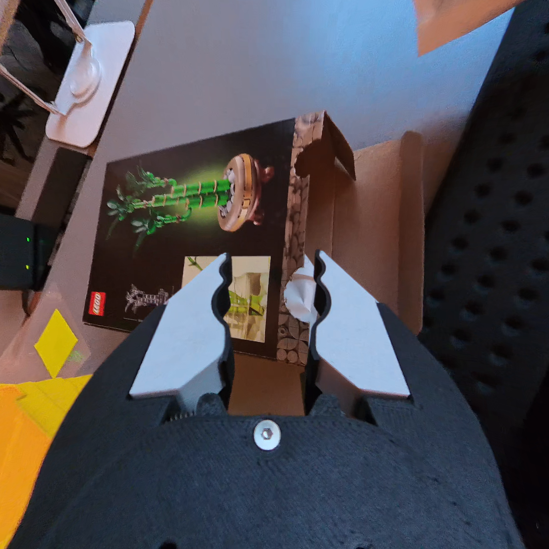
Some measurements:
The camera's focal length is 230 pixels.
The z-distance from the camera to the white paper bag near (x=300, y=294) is 15.0 cm.
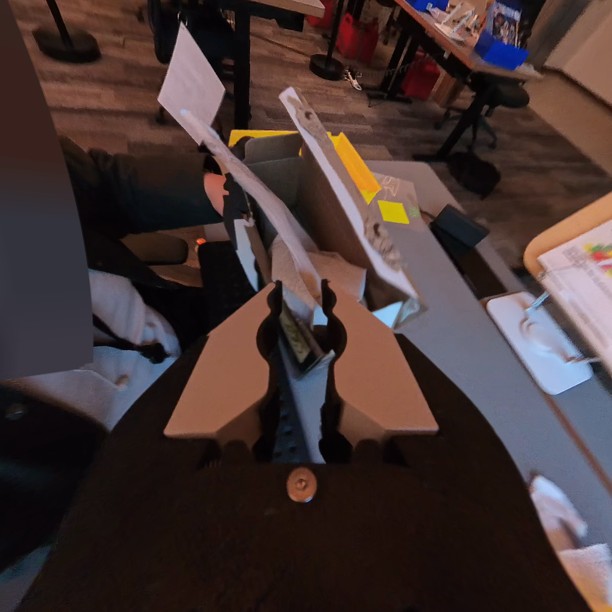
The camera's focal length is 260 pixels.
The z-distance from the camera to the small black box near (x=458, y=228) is 69.4 cm.
